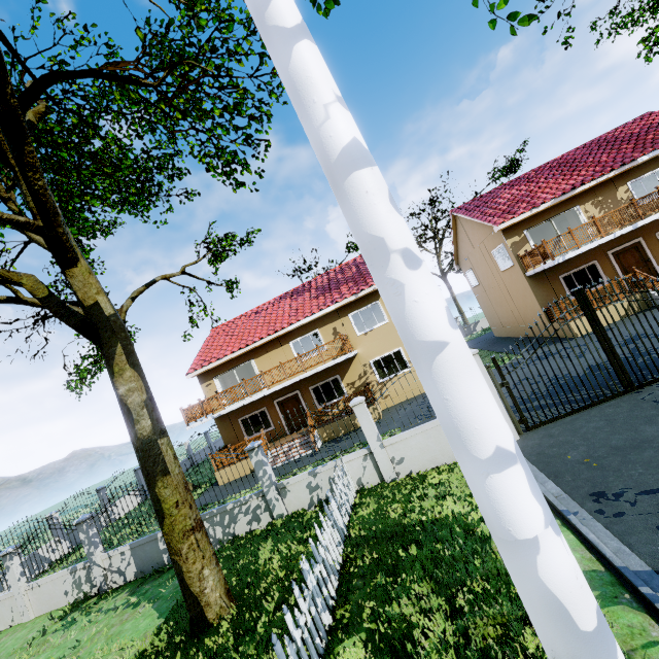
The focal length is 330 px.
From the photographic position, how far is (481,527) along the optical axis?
5.77 metres

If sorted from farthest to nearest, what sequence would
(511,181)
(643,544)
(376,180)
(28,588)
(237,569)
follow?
(511,181), (28,588), (237,569), (643,544), (376,180)

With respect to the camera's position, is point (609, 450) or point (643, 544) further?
point (609, 450)

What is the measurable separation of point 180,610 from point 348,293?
15443 mm

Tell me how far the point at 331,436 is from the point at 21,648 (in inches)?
491

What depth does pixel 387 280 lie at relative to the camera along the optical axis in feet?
4.47

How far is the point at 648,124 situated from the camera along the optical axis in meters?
19.7

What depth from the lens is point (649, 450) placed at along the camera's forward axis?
19.3ft

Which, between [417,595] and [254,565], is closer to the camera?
[417,595]

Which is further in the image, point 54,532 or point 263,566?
point 54,532

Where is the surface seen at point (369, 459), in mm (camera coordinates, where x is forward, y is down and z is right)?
(9203, 3638, 1107)

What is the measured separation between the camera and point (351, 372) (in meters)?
19.5

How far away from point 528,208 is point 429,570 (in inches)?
723

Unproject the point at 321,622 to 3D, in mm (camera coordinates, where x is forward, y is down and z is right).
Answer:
(5055, 4494, -118)

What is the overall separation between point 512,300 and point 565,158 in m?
9.98

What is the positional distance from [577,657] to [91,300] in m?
8.48

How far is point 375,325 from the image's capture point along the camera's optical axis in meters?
19.4

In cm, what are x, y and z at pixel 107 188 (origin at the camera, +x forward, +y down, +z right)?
(1158, -494, -780)

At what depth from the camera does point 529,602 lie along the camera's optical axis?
1.28 metres

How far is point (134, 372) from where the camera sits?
6.87 metres

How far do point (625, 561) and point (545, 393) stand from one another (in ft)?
24.2

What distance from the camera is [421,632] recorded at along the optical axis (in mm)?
4449

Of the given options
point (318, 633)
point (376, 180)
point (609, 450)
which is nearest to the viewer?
point (376, 180)
